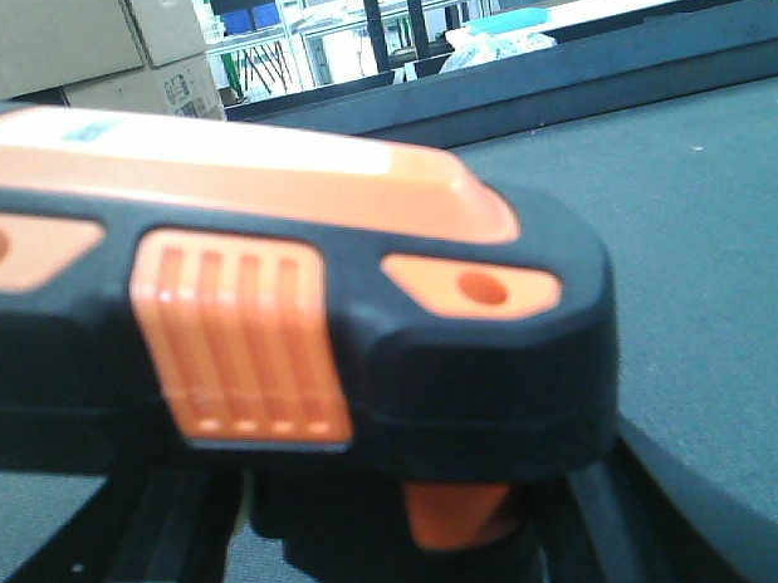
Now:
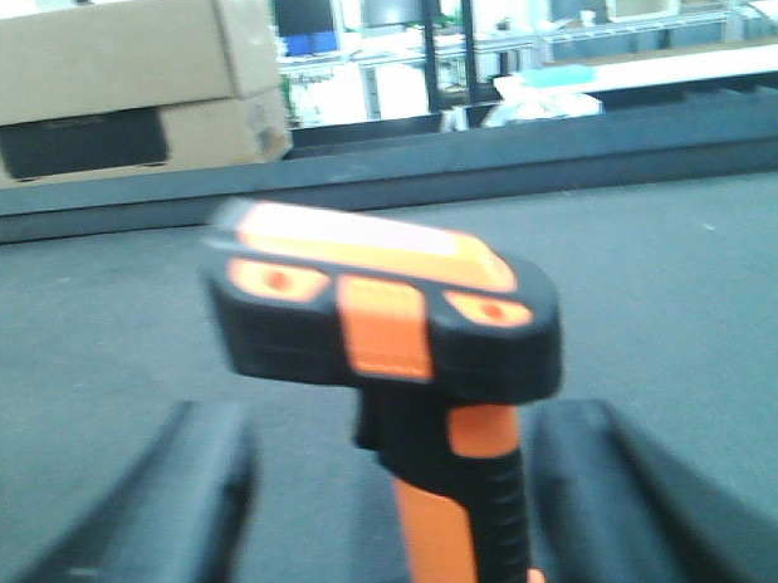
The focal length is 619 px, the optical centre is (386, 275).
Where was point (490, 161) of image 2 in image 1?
[445, 106]
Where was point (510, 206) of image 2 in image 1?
[472, 154]
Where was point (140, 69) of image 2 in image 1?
[33, 46]
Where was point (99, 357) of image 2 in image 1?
out of view
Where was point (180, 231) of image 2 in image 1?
hidden
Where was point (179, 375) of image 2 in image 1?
hidden
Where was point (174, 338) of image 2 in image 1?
hidden
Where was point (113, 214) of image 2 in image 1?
hidden
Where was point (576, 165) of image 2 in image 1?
[539, 99]
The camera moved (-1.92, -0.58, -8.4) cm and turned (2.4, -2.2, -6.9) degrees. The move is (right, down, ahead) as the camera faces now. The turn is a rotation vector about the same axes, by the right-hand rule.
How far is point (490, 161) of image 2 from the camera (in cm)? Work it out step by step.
Match in image 1: (445, 106)
Lens distortion: small
Without the rotation = (445, 106) rotated by (-2.4, 2.2, 6.9) degrees = (487, 142)
Parallax in y = 142 - 161 = -19 px
Pixels from centre = 142 - 275 = -133 px
Depth = (focal length * move down - pixels from centre * move ahead) / parallax = (619 * (-0.58) - (-133) * (-8.4)) / (-19) = (-359.02 - 1117.2) / (-19) = -1476.22 / (-19) = 77.7 cm
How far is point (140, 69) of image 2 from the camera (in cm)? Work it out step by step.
Match in image 1: (33, 46)
Lens distortion: small
Without the rotation = (33, 46) rotated by (-2.4, 2.2, 6.9) degrees = (96, 42)
Parallax in x = 96 - 140 = -44 px
Pixels from centre = 96 - 386 = -290 px
Depth = (focal length * move right - pixels from centre * move ahead) / parallax = (619 * (-1.92) - (-290) * (-8.4)) / (-44) = (-1188.48 - 2436) / (-44) = -3624.48 / (-44) = 82.4 cm
